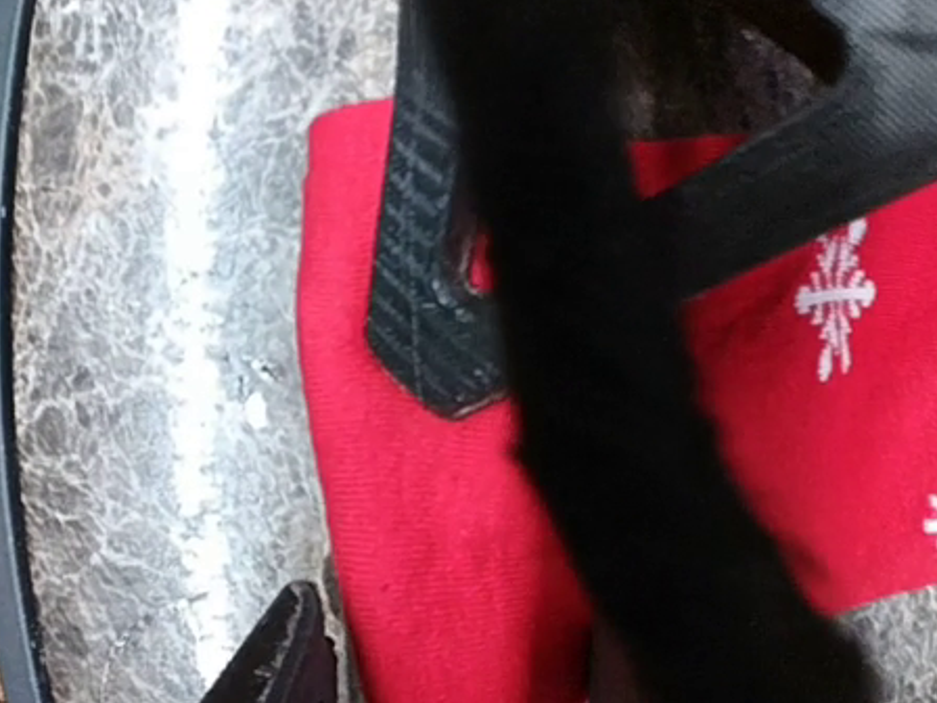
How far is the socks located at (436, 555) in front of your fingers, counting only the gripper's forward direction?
That'd be 14 mm.
